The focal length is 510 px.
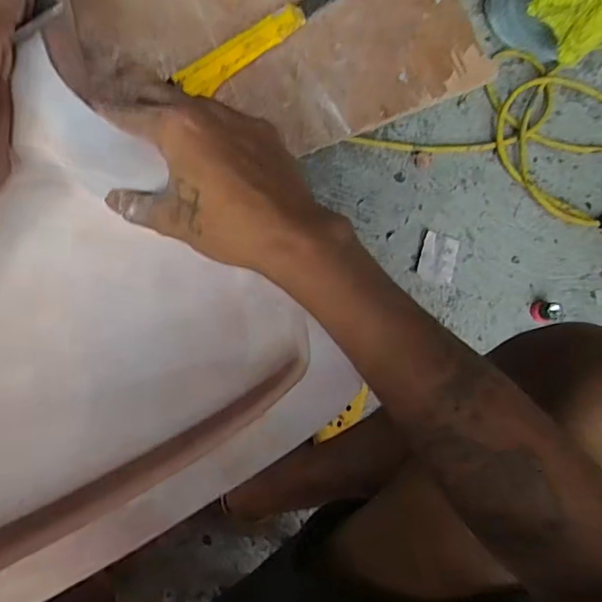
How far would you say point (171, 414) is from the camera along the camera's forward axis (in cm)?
37.2

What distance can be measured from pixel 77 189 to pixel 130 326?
10.3cm

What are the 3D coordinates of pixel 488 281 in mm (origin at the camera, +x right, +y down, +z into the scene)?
(269, -28, 728)

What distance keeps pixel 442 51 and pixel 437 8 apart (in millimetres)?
39

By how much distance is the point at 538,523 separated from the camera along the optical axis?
24.3 cm

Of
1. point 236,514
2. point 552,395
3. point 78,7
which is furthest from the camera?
point 236,514

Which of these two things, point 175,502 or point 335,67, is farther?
point 335,67

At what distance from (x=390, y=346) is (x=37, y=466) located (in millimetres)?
263

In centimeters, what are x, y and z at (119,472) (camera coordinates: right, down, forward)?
(-12.7, 12.0, 36.0)

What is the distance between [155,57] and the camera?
0.441 metres

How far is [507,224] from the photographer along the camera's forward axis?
732 millimetres

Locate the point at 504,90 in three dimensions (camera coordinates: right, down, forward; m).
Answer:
(0.292, -0.303, 0.732)

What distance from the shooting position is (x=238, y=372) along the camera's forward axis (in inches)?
14.92

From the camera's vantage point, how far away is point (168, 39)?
44.4 centimetres

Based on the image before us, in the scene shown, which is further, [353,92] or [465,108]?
[465,108]

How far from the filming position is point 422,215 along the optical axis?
730 millimetres

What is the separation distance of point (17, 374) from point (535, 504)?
333 mm

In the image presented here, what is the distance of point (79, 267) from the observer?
365mm

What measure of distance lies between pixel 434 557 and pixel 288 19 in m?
0.437

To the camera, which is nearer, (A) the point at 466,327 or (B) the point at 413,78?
(B) the point at 413,78

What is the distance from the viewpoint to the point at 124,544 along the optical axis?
286 millimetres

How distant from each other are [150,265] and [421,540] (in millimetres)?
274

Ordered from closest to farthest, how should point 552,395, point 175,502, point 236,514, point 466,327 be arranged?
point 175,502 < point 552,395 < point 236,514 < point 466,327
